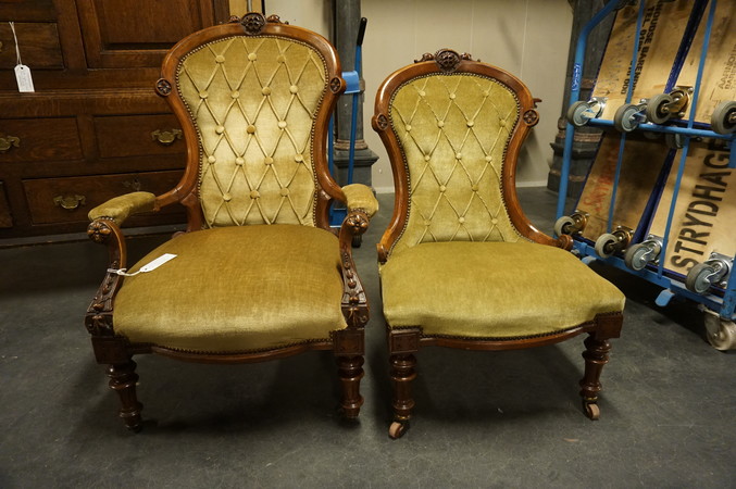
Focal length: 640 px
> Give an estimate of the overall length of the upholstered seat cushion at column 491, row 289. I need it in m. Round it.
0.5 m
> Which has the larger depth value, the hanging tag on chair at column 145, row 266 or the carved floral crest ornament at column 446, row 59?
The carved floral crest ornament
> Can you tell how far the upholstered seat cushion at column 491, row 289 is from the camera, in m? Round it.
1.5 m
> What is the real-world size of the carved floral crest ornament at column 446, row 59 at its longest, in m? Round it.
0.2 m
